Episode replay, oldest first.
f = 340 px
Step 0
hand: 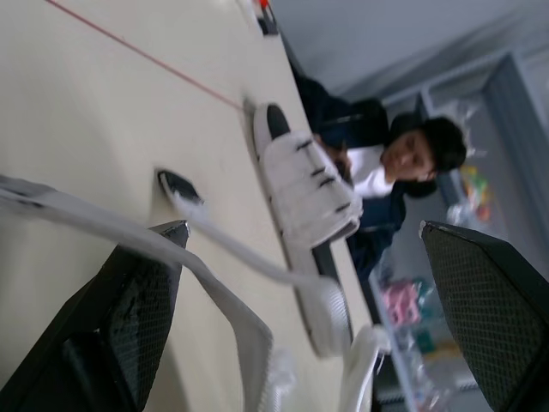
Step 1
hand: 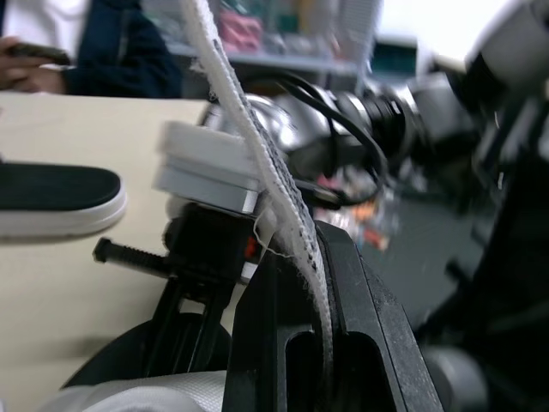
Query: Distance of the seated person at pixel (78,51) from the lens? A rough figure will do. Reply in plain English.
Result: I'd say 848 millimeters.
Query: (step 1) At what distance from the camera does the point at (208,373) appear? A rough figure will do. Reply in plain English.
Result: 142 millimeters from the camera.
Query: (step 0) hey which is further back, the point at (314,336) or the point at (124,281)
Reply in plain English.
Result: The point at (314,336) sits farther back.
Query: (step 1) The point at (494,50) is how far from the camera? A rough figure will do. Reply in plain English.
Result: Somewhere near 243 millimeters.
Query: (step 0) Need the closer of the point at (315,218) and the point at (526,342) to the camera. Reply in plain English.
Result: The point at (526,342) is nearer.
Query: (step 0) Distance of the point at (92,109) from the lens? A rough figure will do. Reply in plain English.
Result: That's 139 millimeters.
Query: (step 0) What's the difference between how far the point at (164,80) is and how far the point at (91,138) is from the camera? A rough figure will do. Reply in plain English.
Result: My estimate is 74 millimeters.
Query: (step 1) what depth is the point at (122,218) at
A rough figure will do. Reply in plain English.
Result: It's about 308 millimeters away.
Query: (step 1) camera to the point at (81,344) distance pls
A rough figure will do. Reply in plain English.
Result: Estimated at 198 millimeters.
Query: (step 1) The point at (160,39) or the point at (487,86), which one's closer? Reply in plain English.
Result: That's the point at (487,86).
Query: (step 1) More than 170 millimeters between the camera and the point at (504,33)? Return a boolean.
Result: True
